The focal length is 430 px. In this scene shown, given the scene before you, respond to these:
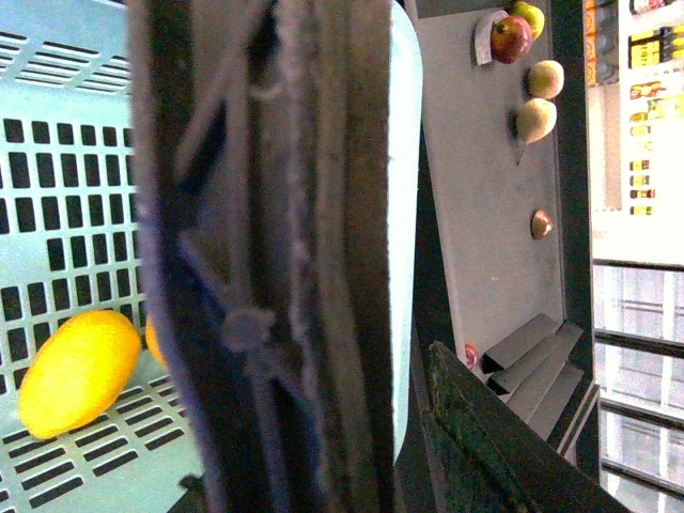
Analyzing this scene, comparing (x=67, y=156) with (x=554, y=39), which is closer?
(x=67, y=156)

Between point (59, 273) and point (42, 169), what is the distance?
7.3 centimetres

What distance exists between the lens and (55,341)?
276 millimetres

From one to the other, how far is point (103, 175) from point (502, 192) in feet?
2.54

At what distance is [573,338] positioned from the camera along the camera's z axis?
1149 mm

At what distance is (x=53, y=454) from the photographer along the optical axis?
10.68 inches

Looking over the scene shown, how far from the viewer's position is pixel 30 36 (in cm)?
20.5

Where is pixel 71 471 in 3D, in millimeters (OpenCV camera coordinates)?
(-164, 127, 256)

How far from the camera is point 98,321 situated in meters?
0.29

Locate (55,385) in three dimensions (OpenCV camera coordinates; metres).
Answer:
(-0.180, 0.078, 0.265)

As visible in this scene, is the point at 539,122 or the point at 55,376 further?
the point at 539,122

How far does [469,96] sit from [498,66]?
5.39 inches

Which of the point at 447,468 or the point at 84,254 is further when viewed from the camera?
the point at 84,254

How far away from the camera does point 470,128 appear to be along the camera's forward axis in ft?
2.55

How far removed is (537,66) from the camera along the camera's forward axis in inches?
36.53

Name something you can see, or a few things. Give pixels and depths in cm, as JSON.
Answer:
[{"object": "yellow fruit", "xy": [80, 374], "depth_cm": 27.2}]

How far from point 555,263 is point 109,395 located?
114.5 centimetres

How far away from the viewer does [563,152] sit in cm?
108.5
